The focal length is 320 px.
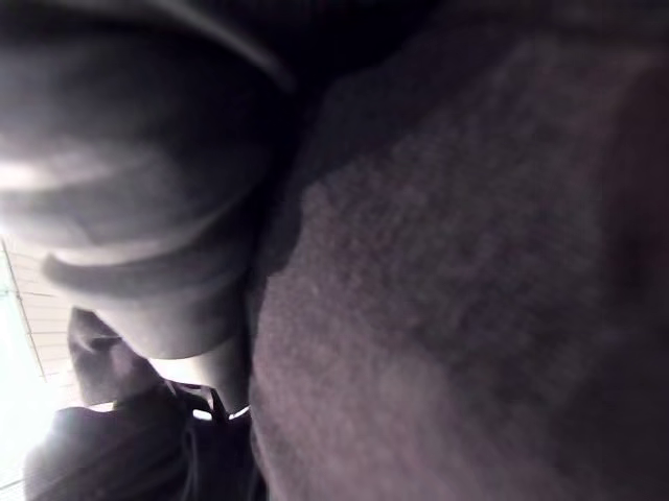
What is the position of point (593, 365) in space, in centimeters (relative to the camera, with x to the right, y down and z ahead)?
(3.3, 1.3, 3.9)

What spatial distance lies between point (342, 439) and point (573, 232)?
56 millimetres

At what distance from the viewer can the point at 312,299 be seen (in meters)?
0.07

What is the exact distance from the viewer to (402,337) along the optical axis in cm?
5.0

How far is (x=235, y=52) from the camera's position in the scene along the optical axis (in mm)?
40

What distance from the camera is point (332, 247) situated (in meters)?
0.06

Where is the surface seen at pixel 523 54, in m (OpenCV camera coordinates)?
(0.028, -0.029, 0.044)

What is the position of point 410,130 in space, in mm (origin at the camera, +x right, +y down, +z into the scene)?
(14, -22, 52)

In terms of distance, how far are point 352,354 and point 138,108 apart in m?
0.05

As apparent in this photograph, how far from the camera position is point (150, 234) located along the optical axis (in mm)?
55

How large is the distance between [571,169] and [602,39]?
0.02 meters

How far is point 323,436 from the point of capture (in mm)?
70

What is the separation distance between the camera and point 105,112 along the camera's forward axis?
4.0 cm

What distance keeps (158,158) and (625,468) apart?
7.3 cm

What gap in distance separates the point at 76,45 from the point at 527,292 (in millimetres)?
67

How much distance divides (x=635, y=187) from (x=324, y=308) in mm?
49

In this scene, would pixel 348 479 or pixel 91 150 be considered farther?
pixel 348 479

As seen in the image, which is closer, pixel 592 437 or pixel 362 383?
pixel 592 437

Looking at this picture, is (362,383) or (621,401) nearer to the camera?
(621,401)

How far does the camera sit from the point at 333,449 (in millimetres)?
68

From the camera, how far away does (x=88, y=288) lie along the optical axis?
0.06m
